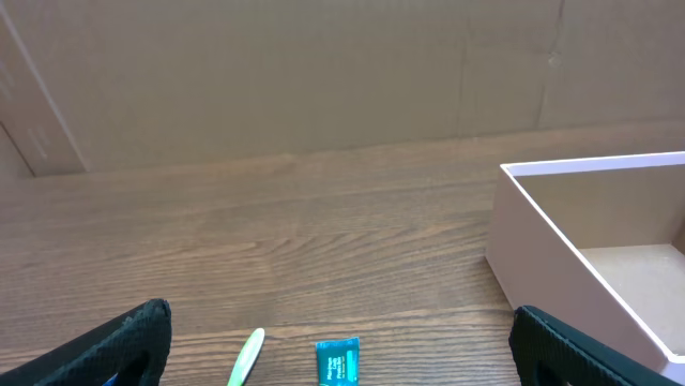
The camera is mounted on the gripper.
**Question:** Work out how much the end effector should move sideways and vertically to point at the green toothbrush @ [248, 354]. (in mm)
**Answer:** 73 millimetres left / 157 millimetres down

**Question:** Estimate the camera's range to the green toothbrush @ [248, 354]. (in mm)
**Answer:** approximately 268 millimetres

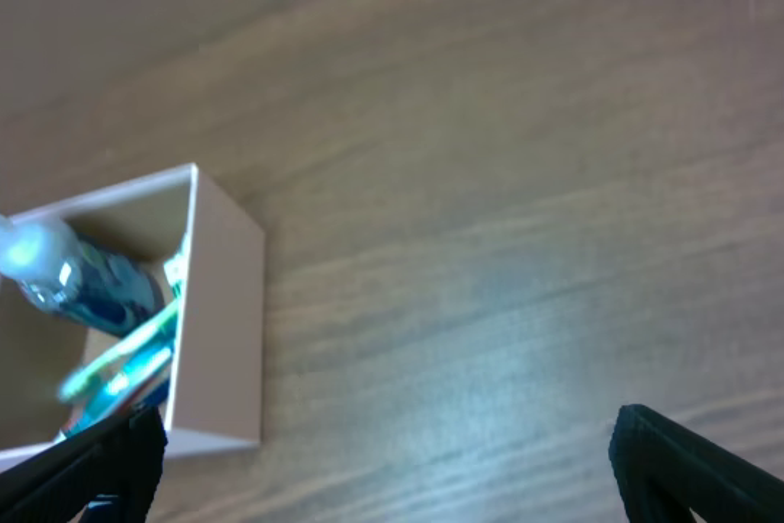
**Question:** Estimate the camera's range to the bottle @ [83, 282]. (in mm)
**Answer:** approximately 343 millimetres

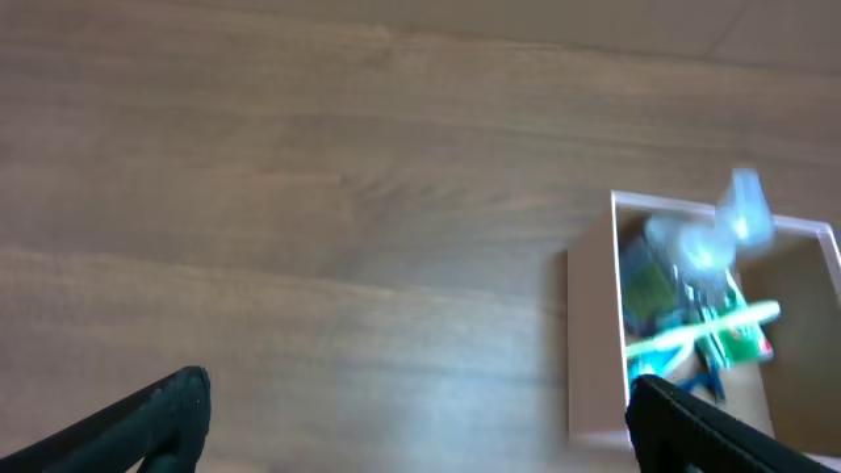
**Question:** Estimate the camera's range to the box @ [783, 392]. (in mm)
**Answer:** approximately 369 millimetres

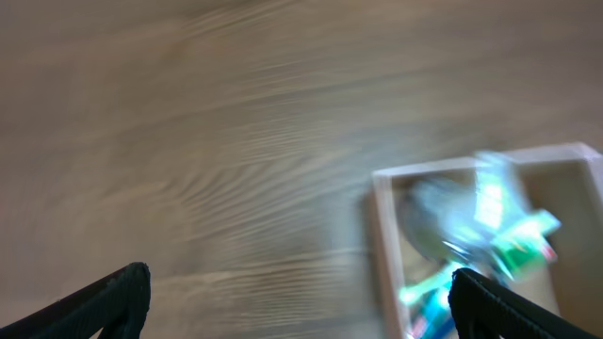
**Question:** Estimate the camera's range to the box @ [560, 169]. (in mm)
**Answer:** approximately 293 millimetres

